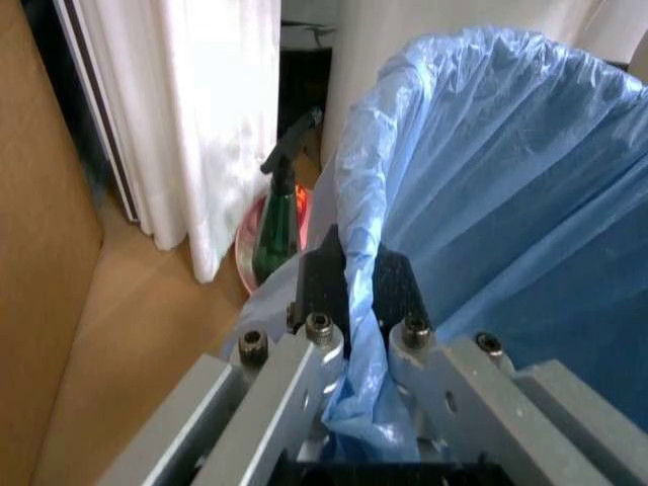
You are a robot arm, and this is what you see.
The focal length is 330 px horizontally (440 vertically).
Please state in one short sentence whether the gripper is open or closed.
The gripper is closed on the gathered edge of the plastic.
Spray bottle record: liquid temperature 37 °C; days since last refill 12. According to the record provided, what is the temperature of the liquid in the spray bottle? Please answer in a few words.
37 °C
i need the depth for point column 122, row 58
Reply in plain English.
36.4 cm or so.
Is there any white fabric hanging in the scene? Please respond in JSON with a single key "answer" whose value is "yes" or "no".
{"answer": "yes"}
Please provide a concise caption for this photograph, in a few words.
Robotic gripper at a plastic liner's rim
